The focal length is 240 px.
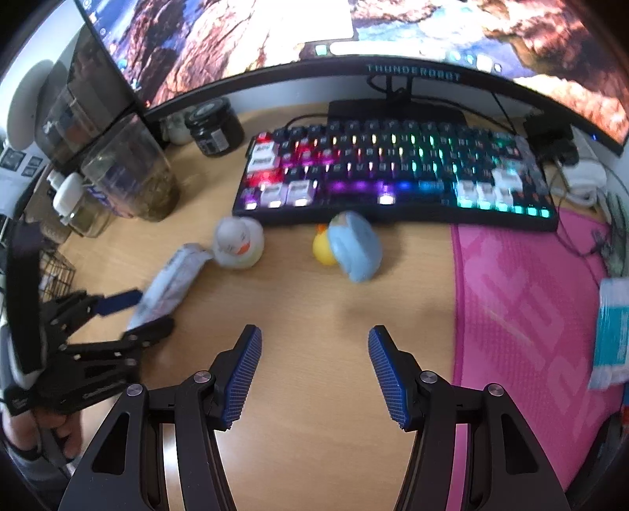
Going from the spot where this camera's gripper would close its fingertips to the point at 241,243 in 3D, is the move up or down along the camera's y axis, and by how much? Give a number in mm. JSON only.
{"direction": "up", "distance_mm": 52}

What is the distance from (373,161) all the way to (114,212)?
1.195 feet

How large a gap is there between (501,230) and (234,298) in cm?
23.6

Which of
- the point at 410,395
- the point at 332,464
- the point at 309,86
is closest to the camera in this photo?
the point at 410,395

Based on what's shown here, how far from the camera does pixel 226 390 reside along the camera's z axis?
68 mm

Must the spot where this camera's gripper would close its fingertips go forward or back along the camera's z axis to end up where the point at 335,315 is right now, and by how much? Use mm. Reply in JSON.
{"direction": "forward", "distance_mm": 39}

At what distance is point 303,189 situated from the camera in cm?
19.1

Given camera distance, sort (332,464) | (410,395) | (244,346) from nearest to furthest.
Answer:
(410,395) → (244,346) → (332,464)

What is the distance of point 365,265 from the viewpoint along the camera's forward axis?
15.1 cm

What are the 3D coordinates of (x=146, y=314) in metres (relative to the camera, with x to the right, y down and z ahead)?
(-0.149, 0.044, 0.176)

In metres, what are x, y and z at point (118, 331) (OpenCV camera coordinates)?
(-0.216, 0.074, 0.198)

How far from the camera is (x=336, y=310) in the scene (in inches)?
6.66

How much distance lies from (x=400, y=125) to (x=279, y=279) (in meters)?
0.181

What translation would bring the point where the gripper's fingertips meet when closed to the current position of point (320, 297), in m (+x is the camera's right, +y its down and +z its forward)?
(0.004, -0.012, 0.046)

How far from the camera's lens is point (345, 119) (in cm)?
26.6

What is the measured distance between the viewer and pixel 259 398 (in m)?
0.151

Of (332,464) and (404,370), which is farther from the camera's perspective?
(332,464)

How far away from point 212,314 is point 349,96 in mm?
337

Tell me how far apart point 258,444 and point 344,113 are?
1.200 ft

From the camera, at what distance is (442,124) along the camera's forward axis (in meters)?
0.183

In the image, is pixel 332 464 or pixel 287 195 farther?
pixel 287 195

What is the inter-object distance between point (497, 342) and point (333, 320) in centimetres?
12.5

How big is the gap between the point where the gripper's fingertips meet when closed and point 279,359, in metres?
0.051

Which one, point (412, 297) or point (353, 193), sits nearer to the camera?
point (412, 297)

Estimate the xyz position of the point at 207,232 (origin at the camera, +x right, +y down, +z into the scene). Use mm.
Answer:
(-107, -32, 226)

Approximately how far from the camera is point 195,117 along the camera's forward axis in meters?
0.236

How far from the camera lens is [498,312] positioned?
0.456ft
